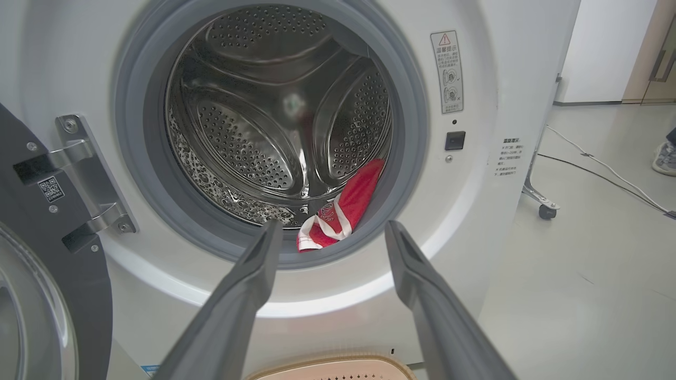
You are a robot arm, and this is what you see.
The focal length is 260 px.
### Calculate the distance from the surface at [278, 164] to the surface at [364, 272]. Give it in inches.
16.3 in

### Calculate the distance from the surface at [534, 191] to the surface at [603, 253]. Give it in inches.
12.9 in

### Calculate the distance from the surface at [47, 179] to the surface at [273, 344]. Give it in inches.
13.5 in

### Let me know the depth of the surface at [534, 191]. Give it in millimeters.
1046 mm

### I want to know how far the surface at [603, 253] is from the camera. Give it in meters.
0.806 m

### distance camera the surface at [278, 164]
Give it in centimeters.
66.5 cm

